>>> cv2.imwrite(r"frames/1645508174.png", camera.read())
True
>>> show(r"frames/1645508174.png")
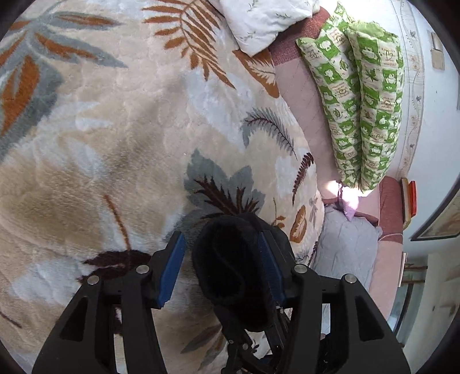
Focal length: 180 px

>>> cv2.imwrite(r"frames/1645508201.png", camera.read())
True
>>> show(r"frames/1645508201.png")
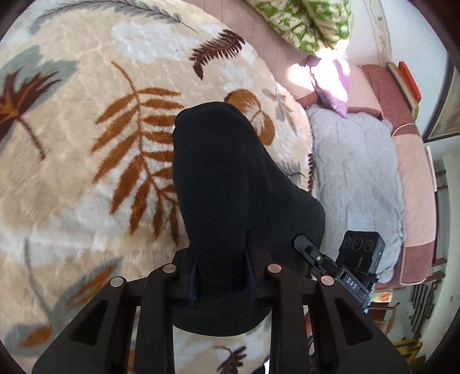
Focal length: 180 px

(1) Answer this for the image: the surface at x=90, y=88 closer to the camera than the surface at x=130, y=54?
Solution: yep
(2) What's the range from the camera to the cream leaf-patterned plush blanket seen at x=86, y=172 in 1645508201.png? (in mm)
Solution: 94 millimeters
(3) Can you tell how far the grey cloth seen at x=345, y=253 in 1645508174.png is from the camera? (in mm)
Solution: 601 millimeters
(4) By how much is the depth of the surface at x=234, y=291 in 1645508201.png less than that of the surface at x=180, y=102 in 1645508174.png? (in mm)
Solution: 38 millimeters
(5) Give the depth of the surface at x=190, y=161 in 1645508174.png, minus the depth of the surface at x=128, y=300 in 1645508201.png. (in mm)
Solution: 92 millimeters
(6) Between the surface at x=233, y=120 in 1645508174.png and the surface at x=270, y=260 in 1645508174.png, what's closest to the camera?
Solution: the surface at x=270, y=260 in 1645508174.png
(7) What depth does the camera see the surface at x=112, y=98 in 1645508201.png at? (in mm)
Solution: 110 millimeters
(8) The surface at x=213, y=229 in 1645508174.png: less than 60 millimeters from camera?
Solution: nope
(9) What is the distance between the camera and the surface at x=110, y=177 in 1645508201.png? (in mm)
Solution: 108 millimeters
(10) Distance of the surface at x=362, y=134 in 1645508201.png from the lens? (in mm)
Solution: 437 millimeters
